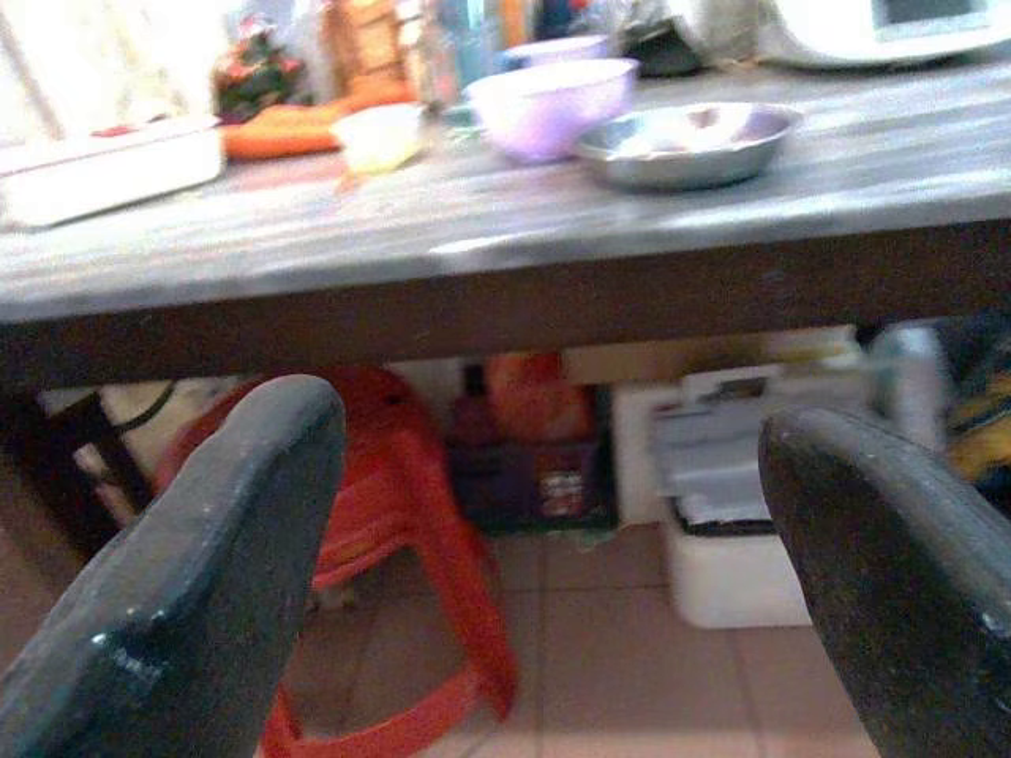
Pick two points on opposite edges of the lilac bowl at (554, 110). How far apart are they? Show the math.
Physical span ≈ 12.9 cm
Edges: (484, 126), (630, 95)
Span in the image = √((630 − 484)² + (126 − 95)²) = 149 px
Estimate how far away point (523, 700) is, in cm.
85.3
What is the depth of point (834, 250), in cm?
38.4
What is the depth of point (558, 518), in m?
1.099
